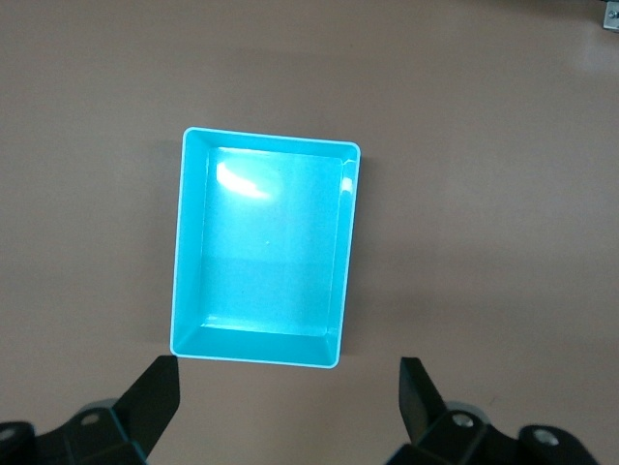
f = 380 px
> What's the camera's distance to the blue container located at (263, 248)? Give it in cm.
About 62.2 centimeters
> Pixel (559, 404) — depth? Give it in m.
About 0.667 meters
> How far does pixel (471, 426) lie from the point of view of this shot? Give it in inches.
About 4.0 inches
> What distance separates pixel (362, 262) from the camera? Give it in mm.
About 631 millimeters
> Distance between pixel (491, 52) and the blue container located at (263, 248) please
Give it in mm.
About 493 millimeters
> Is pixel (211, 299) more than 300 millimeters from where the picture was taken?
Yes
